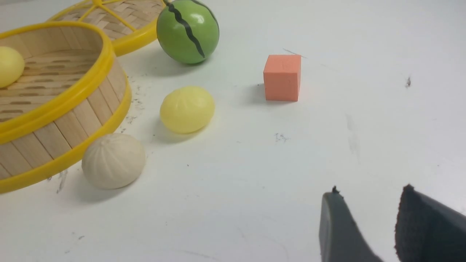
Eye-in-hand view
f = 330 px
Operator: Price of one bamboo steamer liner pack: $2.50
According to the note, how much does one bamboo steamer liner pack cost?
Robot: One pack costs $2.50.
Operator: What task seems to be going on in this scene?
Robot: Small toy-like items seem to be getting sorted or placed into a round basket.
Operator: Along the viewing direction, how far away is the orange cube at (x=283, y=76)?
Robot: ~12.5 inches
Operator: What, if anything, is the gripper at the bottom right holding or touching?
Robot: The gripper doesn't appear to be holding or touching anything.
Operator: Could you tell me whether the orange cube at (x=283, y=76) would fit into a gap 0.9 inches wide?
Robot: no
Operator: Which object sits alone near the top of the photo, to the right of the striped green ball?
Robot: An orange-red block
